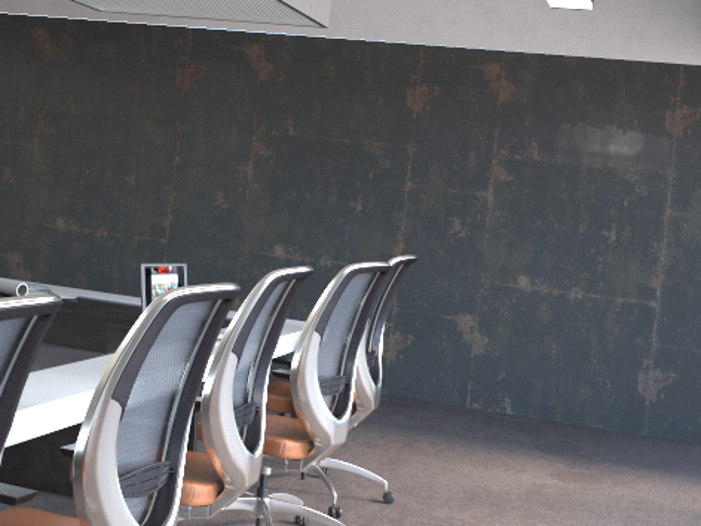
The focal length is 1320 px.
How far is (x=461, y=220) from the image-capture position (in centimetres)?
949

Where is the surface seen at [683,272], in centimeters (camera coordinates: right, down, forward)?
(225, 5, 917)

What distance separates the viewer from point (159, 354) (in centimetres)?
324

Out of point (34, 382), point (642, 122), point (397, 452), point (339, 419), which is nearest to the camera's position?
point (34, 382)

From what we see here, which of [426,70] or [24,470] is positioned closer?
[24,470]

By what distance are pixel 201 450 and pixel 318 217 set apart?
3.17m

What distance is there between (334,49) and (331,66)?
0.40 feet

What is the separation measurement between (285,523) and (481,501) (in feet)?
4.22

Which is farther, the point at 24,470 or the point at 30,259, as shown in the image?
the point at 30,259

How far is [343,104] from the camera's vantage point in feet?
31.7

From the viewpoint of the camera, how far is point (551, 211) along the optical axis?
368 inches

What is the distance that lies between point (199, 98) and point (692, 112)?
3.57m

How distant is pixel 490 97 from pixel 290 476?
3.83 metres

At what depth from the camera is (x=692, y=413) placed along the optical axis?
362 inches

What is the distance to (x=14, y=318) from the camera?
233 centimetres

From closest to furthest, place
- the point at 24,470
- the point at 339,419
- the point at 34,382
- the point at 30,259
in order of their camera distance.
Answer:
the point at 34,382
the point at 339,419
the point at 24,470
the point at 30,259

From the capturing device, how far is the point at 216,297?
312 centimetres

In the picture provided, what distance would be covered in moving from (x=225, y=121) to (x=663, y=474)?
4.08 m

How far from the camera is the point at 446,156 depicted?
31.2 feet

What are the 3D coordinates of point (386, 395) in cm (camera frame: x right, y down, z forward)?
(25, 94, 958)

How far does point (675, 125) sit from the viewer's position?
915cm

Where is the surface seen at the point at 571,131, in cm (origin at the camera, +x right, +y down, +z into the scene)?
(154, -92, 931)

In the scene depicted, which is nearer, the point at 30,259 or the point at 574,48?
the point at 574,48
